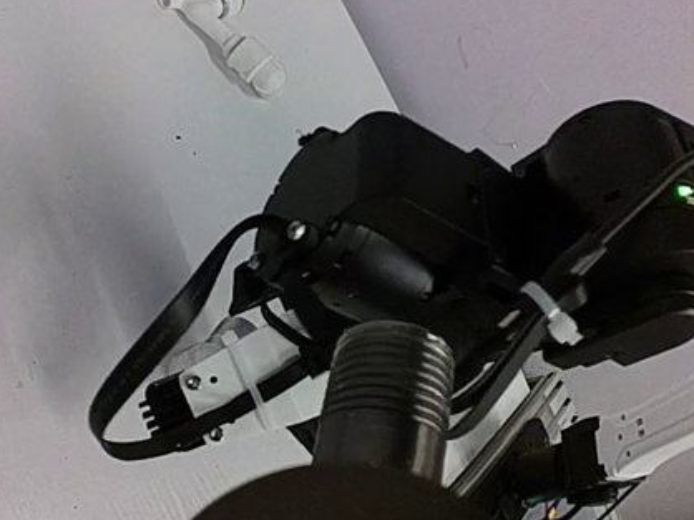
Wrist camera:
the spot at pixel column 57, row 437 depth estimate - 11.9 inches
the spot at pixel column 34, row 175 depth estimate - 13.8 inches
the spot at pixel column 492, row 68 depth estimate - 27.0 inches
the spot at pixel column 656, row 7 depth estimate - 21.6 inches
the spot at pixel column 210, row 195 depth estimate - 18.1 inches
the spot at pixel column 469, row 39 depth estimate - 27.4 inches
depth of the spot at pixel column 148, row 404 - 9.8 inches
